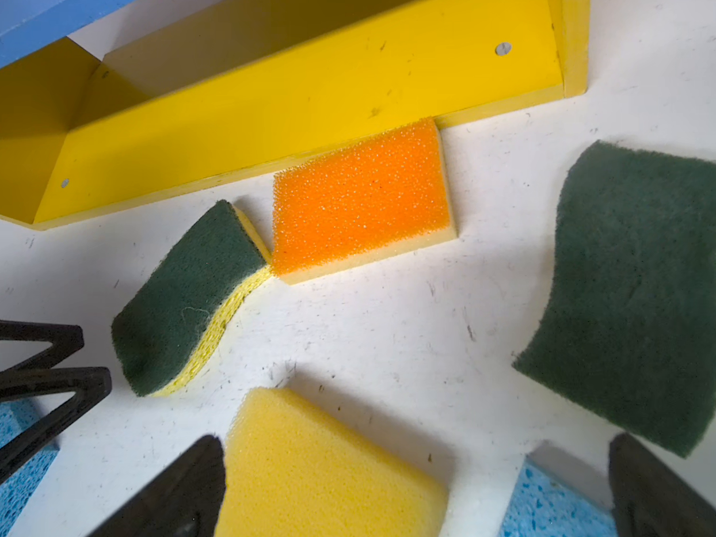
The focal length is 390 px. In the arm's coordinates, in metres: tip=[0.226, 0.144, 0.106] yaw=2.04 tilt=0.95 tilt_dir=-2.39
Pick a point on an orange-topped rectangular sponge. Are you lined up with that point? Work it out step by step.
Orange-topped rectangular sponge: at (358, 205)
Going straight down, the gripper lands at: (494, 441)
Gap right in the picture ≈ -0.067 m
Gap up in the picture ≈ 0.117 m
Picture right, in the arm's axes = (cos(yaw), sin(yaw)) = (cos(2.04), sin(2.04)) = (-0.452, 0.892)
Picture up, in the arm's axes = (-sin(yaw), cos(yaw)) = (-0.892, -0.452)
Move = gap right * picture right + gap up * picture up = -0.067 * (-0.452, 0.892) + 0.117 * (-0.892, -0.452) = (-0.074, -0.113) m
New position = tip + move = (0.226, 0.144) + (-0.074, -0.113) = (0.152, 0.031) m
Distance to move = sqrt((-0.074)^2 + (-0.113)^2) = 0.135 m
Lined up (within 0.02 m)? 0.135 >= 0.02, so no
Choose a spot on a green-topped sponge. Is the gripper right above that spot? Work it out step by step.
Green-topped sponge: at (167, 330)
Going straight down, the gripper lands at: (494, 441)
Gap right in the picture ≈ -0.207 m
Gap up in the picture ≈ 0.059 m
Picture right, in the arm's axes = (cos(yaw), sin(yaw)) = (cos(2.04), sin(2.04)) = (-0.452, 0.892)
Picture up, in the arm's axes = (-sin(yaw), cos(yaw)) = (-0.892, -0.452)
Move = gap right * picture right + gap up * picture up = -0.207 * (-0.452, 0.892) + 0.059 * (-0.892, -0.452) = (0.041, -0.211) m
New position = tip + move = (0.226, 0.144) + (0.041, -0.211) = (0.267, -0.067) m
Distance to move = sqrt(0.041^2 + (-0.211)^2) = 0.215 m
Lined up (within 0.02 m)? 0.215 >= 0.02, so no
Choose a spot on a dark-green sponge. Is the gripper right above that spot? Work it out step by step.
Dark-green sponge: at (627, 346)
Going straight down, the gripper lands at: (494, 441)
Gap right in the picture ≈ 0.060 m
Gap up in the picture ≈ 0.034 m
Picture right, in the arm's axes = (cos(yaw), sin(yaw)) = (cos(2.04), sin(2.04)) = (-0.452, 0.892)
Picture up, in the arm's axes = (-sin(yaw), cos(yaw)) = (-0.892, -0.452)
Move = gap right * picture right + gap up * picture up = 0.060 * (-0.452, 0.892) + 0.034 * (-0.892, -0.452) = (-0.057, 0.038) m
New position = tip + move = (0.226, 0.144) + (-0.057, 0.038) = (0.169, 0.182) m
Distance to move = sqrt((-0.057)^2 + 0.038^2) = 0.069 m
Lined up (within 0.02 m)? 0.069 >= 0.02, so no
